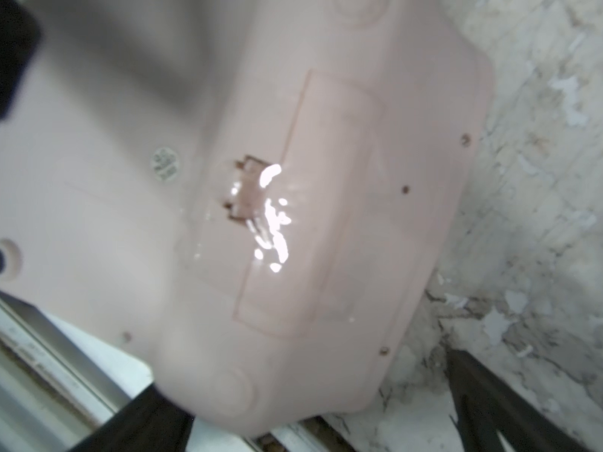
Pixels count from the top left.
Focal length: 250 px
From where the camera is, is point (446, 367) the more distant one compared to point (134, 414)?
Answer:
Yep
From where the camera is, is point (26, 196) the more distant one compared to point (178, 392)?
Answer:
Yep
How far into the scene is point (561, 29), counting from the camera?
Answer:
79 millimetres
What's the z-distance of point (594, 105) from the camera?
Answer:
80 millimetres
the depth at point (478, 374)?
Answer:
79 millimetres
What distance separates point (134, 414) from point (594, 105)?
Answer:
170 millimetres
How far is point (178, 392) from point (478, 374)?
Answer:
89 millimetres
